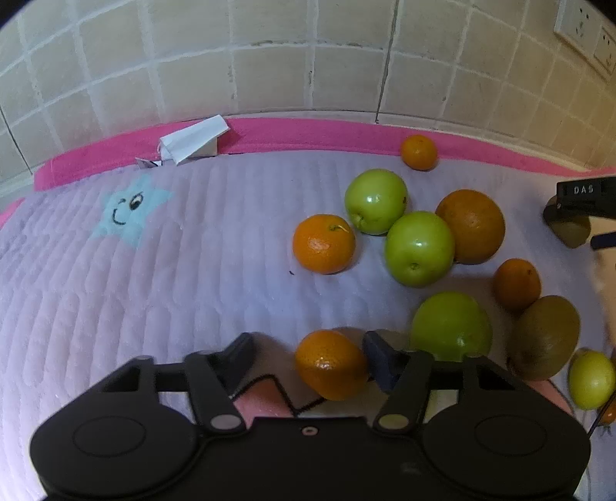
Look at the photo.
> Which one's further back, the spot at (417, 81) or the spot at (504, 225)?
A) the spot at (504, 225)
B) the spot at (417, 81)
B)
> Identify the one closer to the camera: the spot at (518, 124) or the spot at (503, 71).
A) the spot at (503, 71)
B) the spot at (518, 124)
A)
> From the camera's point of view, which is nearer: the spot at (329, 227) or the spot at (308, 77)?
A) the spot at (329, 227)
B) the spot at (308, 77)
A)
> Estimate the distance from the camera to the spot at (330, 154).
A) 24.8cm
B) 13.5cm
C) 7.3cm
A)
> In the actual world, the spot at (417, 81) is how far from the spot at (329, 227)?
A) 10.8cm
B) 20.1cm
B)
